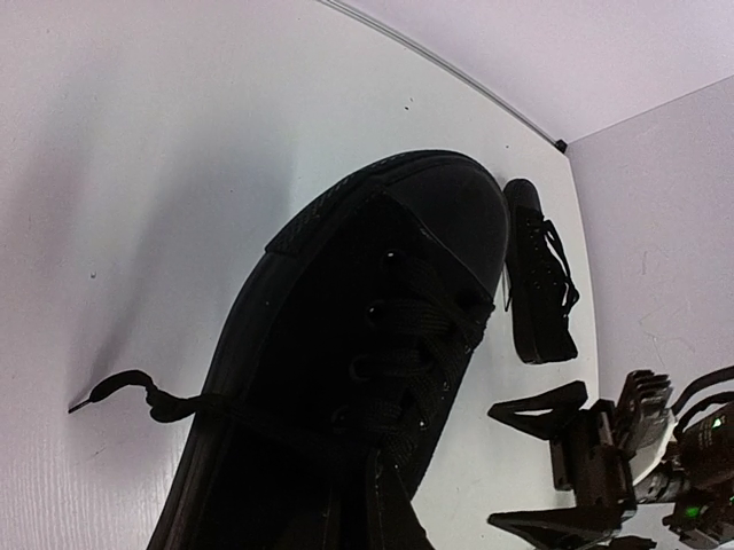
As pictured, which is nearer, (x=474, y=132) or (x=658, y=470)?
(x=658, y=470)

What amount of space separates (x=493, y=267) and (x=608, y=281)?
2.240 feet

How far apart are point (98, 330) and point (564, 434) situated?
359 mm

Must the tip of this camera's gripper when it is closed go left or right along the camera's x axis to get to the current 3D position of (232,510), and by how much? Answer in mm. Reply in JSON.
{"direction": "left", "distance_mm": 31}

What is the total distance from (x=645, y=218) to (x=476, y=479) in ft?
1.922

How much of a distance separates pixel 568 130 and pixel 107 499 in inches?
36.63

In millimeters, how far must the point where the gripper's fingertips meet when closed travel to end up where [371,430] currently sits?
11

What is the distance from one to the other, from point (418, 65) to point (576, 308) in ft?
1.541

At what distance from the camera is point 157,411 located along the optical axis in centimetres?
23.9

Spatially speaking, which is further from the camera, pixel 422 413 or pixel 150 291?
pixel 150 291

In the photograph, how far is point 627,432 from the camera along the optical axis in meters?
0.187

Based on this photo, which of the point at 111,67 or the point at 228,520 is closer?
the point at 228,520

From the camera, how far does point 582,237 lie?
675 mm

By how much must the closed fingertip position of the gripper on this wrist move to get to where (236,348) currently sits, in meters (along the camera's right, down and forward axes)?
(-0.031, -0.031, 0.002)

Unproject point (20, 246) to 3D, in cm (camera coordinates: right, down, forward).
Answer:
(-22.4, -1.4, 19.2)

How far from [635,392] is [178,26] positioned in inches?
17.92

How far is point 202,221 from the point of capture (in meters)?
0.275

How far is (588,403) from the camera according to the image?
57.5cm

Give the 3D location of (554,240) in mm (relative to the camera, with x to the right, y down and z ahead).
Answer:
(260, -37, 469)

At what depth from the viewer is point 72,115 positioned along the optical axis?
225mm

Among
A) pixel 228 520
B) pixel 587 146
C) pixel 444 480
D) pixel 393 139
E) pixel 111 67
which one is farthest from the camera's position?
pixel 587 146

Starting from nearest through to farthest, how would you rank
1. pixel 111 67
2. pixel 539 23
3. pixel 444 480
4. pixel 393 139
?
pixel 111 67 → pixel 444 480 → pixel 393 139 → pixel 539 23

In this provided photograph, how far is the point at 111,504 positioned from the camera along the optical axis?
19.0 centimetres

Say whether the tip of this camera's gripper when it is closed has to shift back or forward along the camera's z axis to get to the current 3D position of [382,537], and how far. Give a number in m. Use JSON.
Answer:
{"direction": "back", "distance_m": 0.036}

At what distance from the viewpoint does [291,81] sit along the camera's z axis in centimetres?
35.0

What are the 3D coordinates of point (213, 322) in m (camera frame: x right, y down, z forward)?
(-0.102, 0.039, 0.265)

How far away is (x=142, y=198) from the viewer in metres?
0.251
